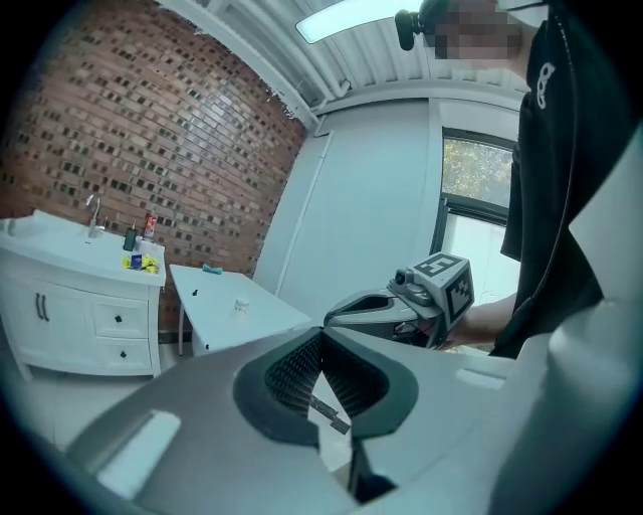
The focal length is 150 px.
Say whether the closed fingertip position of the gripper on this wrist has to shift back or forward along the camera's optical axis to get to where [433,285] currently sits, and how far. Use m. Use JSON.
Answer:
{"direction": "forward", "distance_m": 0.032}

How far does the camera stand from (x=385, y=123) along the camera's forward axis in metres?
1.045

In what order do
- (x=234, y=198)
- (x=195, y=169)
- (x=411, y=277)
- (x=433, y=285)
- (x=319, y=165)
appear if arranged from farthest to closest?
(x=319, y=165), (x=234, y=198), (x=195, y=169), (x=411, y=277), (x=433, y=285)

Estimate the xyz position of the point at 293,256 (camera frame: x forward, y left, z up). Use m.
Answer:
(1.242, 0.239, -0.012)

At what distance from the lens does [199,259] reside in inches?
39.30

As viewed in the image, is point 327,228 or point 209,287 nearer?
point 209,287

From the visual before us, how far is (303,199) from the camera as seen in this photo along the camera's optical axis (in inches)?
51.77

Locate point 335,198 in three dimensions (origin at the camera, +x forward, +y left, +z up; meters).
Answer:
(1.152, -0.098, 0.450)

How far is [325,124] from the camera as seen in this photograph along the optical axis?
143.0 centimetres

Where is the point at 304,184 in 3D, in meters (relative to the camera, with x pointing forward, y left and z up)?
(1.352, 0.168, 0.673)

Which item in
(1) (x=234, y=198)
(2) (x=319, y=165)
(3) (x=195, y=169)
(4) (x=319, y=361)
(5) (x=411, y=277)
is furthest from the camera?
(2) (x=319, y=165)

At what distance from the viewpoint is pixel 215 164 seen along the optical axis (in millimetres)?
905

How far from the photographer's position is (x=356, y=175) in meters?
1.094

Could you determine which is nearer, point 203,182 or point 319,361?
point 319,361

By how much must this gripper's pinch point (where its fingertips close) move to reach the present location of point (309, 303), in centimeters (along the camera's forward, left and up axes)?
(97.2, 10.1, -29.7)

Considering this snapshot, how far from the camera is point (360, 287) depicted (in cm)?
92.5

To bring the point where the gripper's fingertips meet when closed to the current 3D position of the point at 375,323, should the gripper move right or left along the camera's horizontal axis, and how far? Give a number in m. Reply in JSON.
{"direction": "right", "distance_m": 0.047}

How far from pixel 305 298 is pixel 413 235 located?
2.771ft

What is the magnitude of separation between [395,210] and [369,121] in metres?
1.027

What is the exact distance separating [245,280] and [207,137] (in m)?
1.139

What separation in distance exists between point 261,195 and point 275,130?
2.244ft

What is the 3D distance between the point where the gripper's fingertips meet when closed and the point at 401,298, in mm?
116

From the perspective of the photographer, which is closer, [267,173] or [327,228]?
[327,228]

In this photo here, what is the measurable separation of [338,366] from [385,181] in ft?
3.768

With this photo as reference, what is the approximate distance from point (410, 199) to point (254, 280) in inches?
59.22

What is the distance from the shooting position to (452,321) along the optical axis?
0.434 feet

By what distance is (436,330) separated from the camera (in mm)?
139
